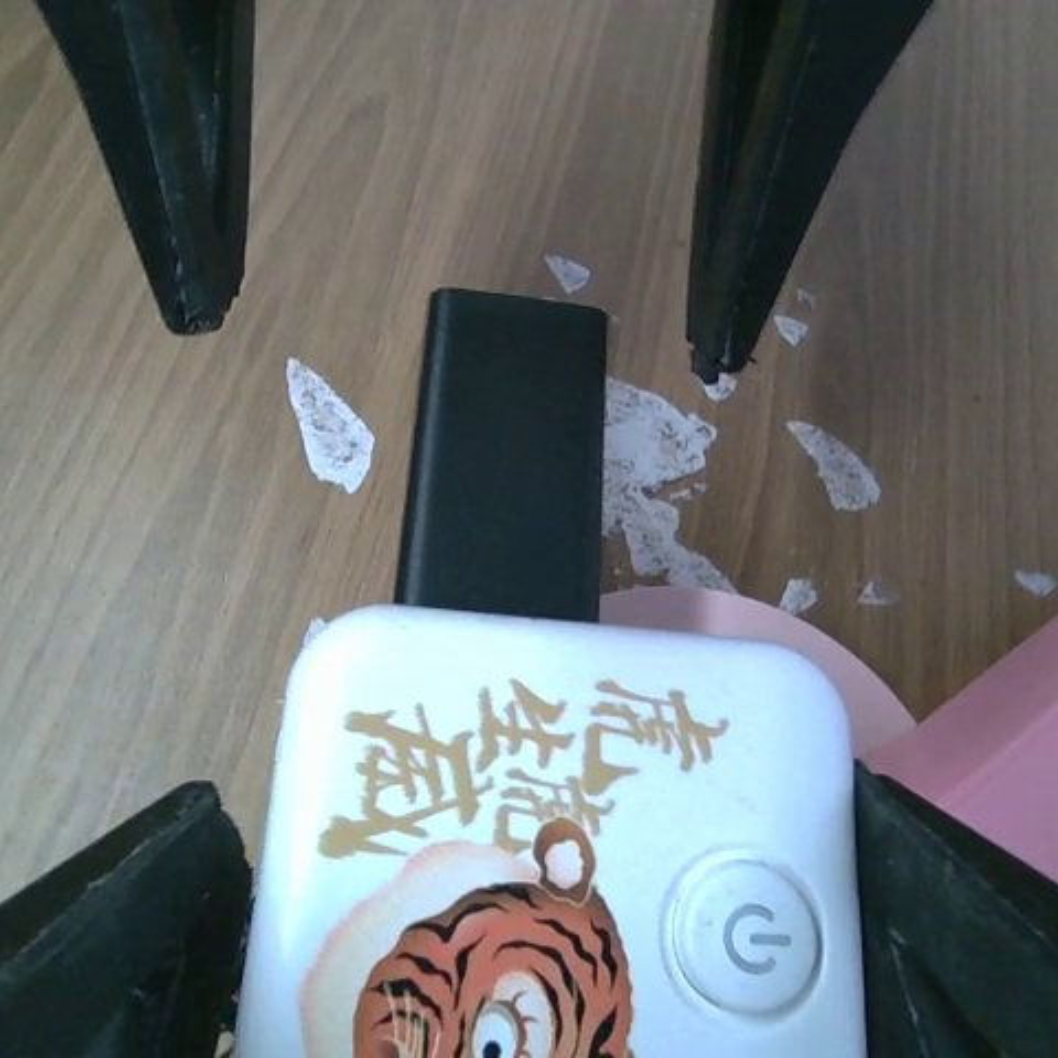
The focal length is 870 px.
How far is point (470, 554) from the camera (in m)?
0.10
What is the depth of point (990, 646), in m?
0.19
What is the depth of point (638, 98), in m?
0.25
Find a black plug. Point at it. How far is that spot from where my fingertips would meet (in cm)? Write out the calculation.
Where the fingertips would meet: at (536, 828), depth ~ 9.6 cm
Black plug: at (505, 452), depth ~ 10.9 cm
Forward = object depth - fingertip depth = 10.9 - 9.6 = 1.3 cm
Right of the fingertips ~ -0.4 cm
Down from the fingertips ~ -4.3 cm
Distance = sqrt(forward**2 + right**2 + down**2) = sqrt(1.3**2 + (-0.4)**2 + (-4.3)**2) = 4.5 cm
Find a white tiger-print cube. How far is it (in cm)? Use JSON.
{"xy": [554, 884], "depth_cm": 7.5}
